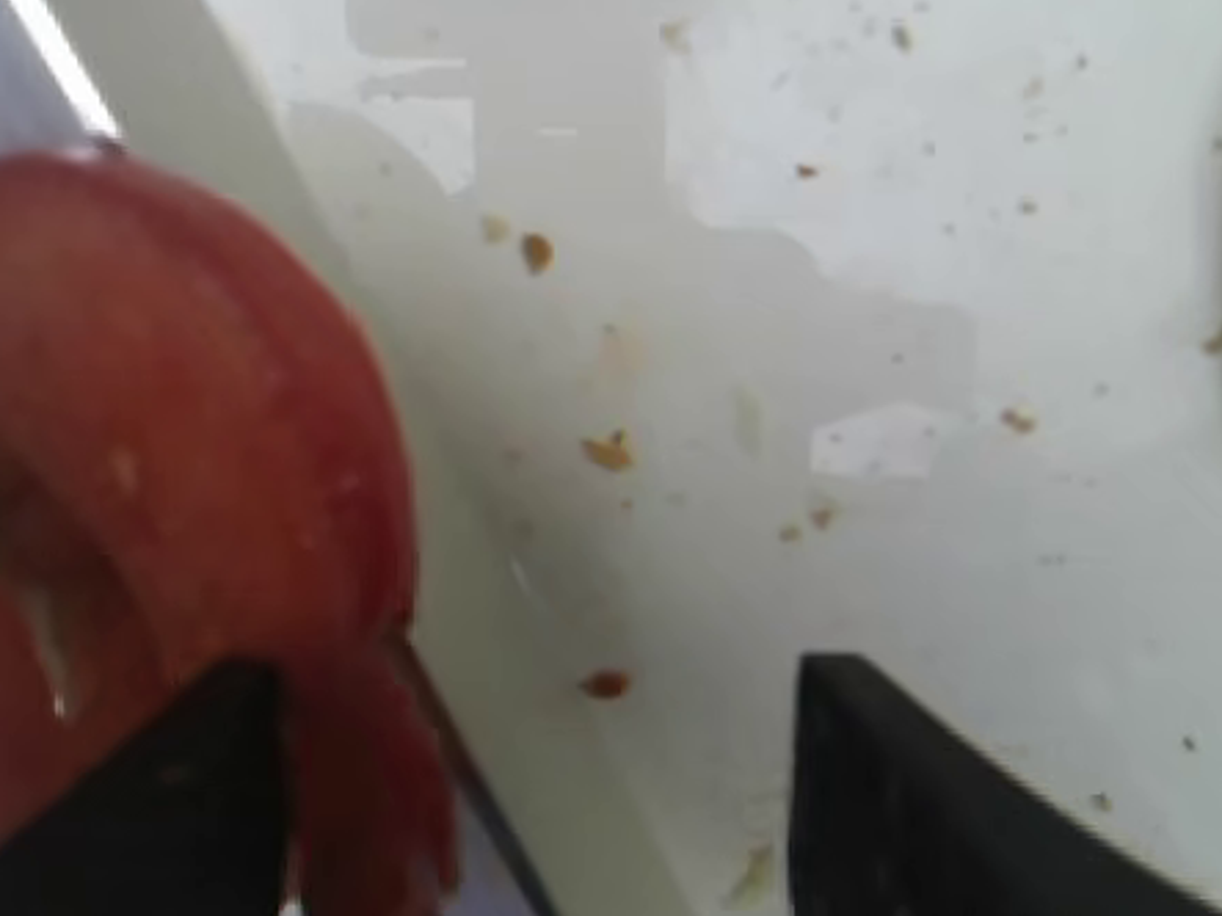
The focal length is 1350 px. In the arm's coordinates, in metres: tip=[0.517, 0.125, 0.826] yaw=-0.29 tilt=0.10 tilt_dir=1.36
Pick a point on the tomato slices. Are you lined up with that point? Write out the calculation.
Tomato slices: pixel (97, 495)
Spot straight below the gripper: (537, 578)
Gap right in the image ≈ -0.039 m
Gap up in the image ≈ 0.023 m
Image right, in the arm's axes = (cos(yaw), sin(yaw)) = (cos(-0.29), sin(-0.29)) = (0.958, -0.286)
Image up, in the arm's axes = (-sin(yaw), cos(yaw)) = (0.286, 0.958)
Move = gap right * image right + gap up * image up = -0.039 * (0.958, -0.286) + 0.023 * (0.286, 0.958) = (-0.031, 0.033) m
Goal = tip + move = (0.517, 0.125) + (-0.031, 0.033) = (0.486, 0.158) m
Distance to move = sqrt((-0.031)^2 + 0.033^2) = 0.045 m
Lined up (within 0.02 m)? 0.045 >= 0.02, so no
